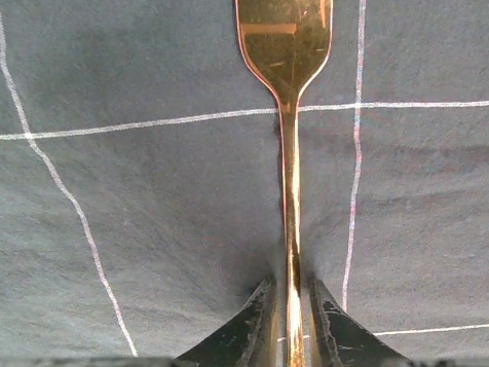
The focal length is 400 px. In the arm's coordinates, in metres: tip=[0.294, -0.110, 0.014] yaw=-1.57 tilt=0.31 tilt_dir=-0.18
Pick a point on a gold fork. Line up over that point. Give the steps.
Gold fork: pixel (285, 27)
Going straight down, the gripper lands at: (292, 289)
Offset right in the image ≈ 0.000 m
Offset up in the image ≈ 0.088 m
Image right, in the arm's axes = (cos(yaw), sin(yaw)) = (cos(-1.57), sin(-1.57)) = (0.001, -1.000)
Image up, in the arm's axes = (-sin(yaw), cos(yaw)) = (1.000, 0.001)
Move = offset right × image right + offset up × image up = 0.000 × (0.001, -1.000) + 0.088 × (1.000, 0.001) = (0.088, 0.000) m
New position = tip + move = (0.294, -0.110) + (0.088, 0.000) = (0.382, -0.110) m
Length of the move = √(0.088² + 0.000²) = 0.088 m
Lined up before the move (within 0.02 m)? 0.088 ≥ 0.02, so no
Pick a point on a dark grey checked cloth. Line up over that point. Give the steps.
Dark grey checked cloth: pixel (462, 130)
Going straight down, the gripper lands at: (292, 289)
Offset right in the image ≈ 0.053 m
Offset up in the image ≈ 0.059 m
Image right, in the arm's axes = (cos(yaw), sin(yaw)) = (cos(-1.57), sin(-1.57)) = (0.001, -1.000)
Image up, in the arm's axes = (-sin(yaw), cos(yaw)) = (1.000, 0.001)
Move = offset right × image right + offset up × image up = 0.053 × (0.001, -1.000) + 0.059 × (1.000, 0.001) = (0.059, -0.053) m
New position = tip + move = (0.294, -0.110) + (0.059, -0.053) = (0.353, -0.163) m
Length of the move = √(0.059² + (-0.053)²) = 0.079 m
Lined up before the move (within 0.02 m)? 0.079 ≥ 0.02, so no
